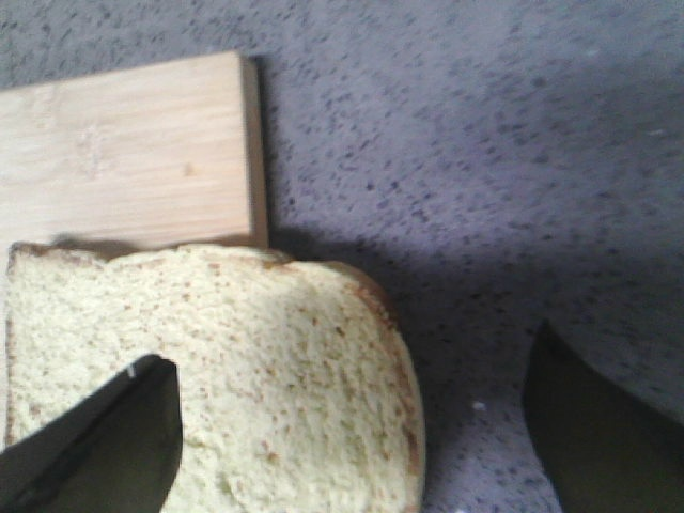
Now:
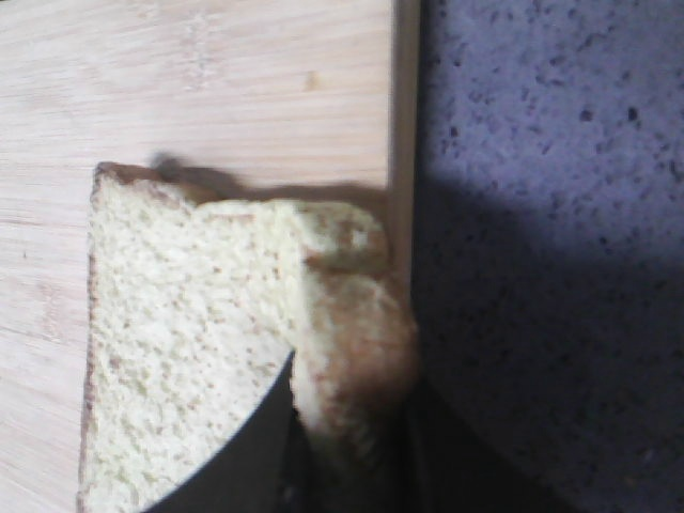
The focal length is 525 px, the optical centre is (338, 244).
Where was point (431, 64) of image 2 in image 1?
[270, 159]
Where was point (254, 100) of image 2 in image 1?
[143, 185]
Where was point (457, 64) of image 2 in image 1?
[289, 159]
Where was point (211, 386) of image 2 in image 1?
hidden
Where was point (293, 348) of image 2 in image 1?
[191, 354]
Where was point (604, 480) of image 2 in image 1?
hidden
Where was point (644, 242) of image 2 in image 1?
[412, 260]
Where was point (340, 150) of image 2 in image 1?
[213, 216]
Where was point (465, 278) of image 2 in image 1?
hidden
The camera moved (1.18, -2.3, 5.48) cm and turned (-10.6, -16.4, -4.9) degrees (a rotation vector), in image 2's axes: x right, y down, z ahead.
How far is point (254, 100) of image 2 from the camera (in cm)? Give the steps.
In image 1: (143, 185)
Lens distortion: small
Corrected for the turn = (143, 185) rotated by (10.6, 16.4, 4.9) degrees = (307, 80)
Parallax in x = 307 - 254 = 53 px
Pixels from centre = 307 - 338 = -31 px
Depth = (focal length × move right - pixels from centre × move ahead) / parallax = (525 × 1.18 - (-31) × 5.48) / 53 = (619.5 - (-169.88)) / 53 = 789.38 / 53 = 14.9 cm
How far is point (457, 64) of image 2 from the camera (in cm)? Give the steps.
In image 1: (289, 159)
Lens distortion: small
Corrected for the turn = (289, 159) rotated by (10.6, 16.4, 4.9) degrees = (455, 55)
Parallax in y = 55 - 64 = -9 px, too small to triangulate
Estimated depth ≈ 13.4 cm
